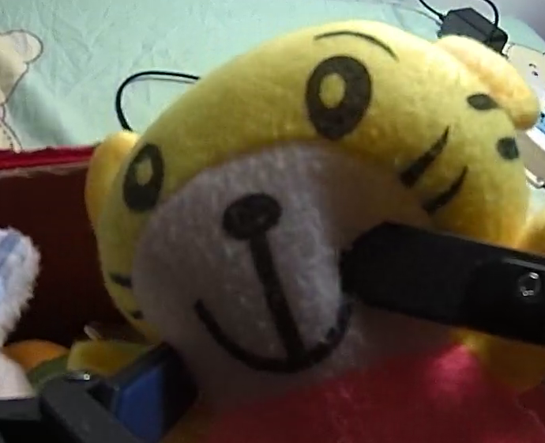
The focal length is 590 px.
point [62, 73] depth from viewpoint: 17 in.
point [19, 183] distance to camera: 8 in.
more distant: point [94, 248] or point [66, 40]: Point [66, 40].
